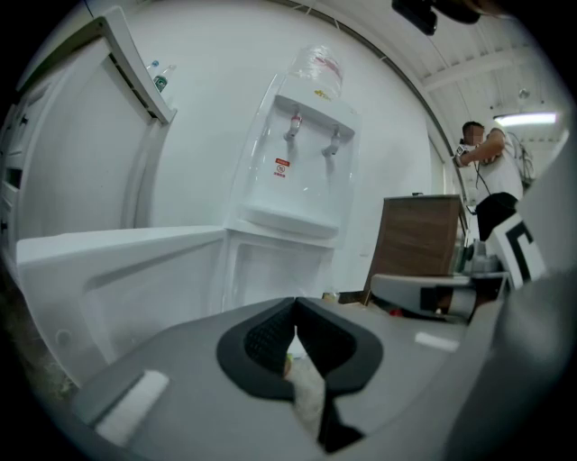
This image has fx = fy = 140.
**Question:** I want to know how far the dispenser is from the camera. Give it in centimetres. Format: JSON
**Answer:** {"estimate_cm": 31.8}

